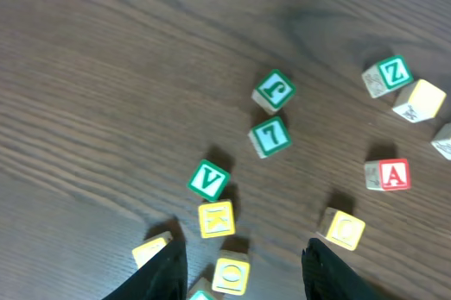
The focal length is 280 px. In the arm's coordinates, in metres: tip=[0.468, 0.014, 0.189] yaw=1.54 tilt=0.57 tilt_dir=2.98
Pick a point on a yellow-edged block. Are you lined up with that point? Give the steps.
Yellow-edged block: pixel (217, 222)
Where the gripper would land: (226, 210)
Error right in the picture ≈ -0.008 m
Error up in the picture ≈ -0.011 m
Picture right, in the arm's axes = (cos(yaw), sin(yaw)) = (cos(1.54), sin(1.54)) = (0.031, 1.000)
Picture up, in the arm's axes = (-sin(yaw), cos(yaw)) = (-1.000, 0.031)
Move = error right · picture right + error up · picture up = -0.008 · (0.031, 1.000) + (-0.011) · (-1.000, 0.031) = (0.011, -0.008) m
New position = tip + move = (0.468, 0.014) + (0.011, -0.008) = (0.479, 0.006) m
Distance to move = √(0.011² + (-0.008)²) = 0.014 m
Lined up (within 0.02 m)? 0.014 < 0.02, so yes
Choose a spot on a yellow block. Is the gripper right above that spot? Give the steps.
Yellow block: pixel (346, 231)
Where the gripper would land: (226, 210)
Error right in the picture ≈ 0.113 m
Error up in the picture ≈ -0.019 m
Picture right, in the arm's axes = (cos(yaw), sin(yaw)) = (cos(1.54), sin(1.54)) = (0.031, 1.000)
Picture up, in the arm's axes = (-sin(yaw), cos(yaw)) = (-1.000, 0.031)
Move = error right · picture right + error up · picture up = 0.113 · (0.031, 1.000) + (-0.019) · (-1.000, 0.031) = (0.023, 0.112) m
New position = tip + move = (0.468, 0.014) + (0.023, 0.112) = (0.491, 0.126) m
Distance to move = √(0.023² + 0.112²) = 0.114 m
Lined up (within 0.02 m)? 0.114 ≥ 0.02, so no
